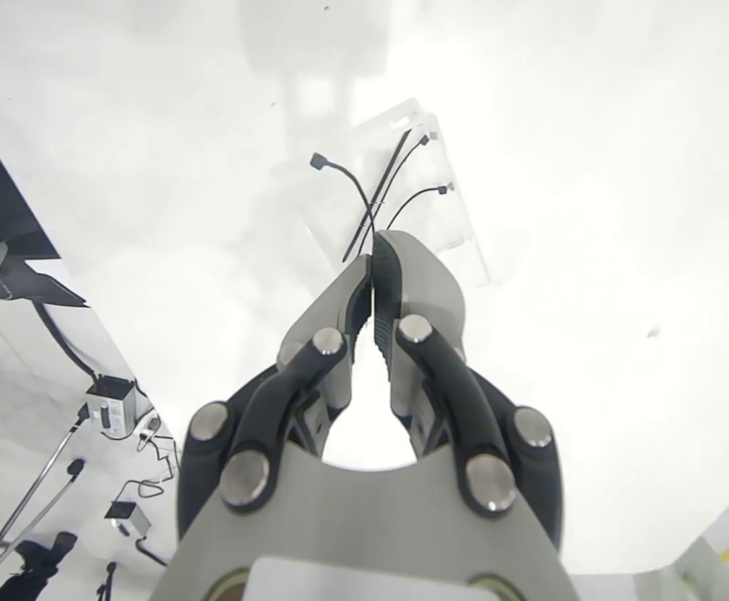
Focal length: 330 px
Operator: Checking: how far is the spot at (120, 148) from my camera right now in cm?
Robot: 17.2
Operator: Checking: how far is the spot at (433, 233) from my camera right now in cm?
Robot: 19.8
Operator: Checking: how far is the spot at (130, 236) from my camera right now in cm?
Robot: 20.6
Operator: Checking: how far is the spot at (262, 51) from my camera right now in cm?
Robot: 14.1
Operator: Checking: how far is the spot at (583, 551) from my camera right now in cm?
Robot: 46.4
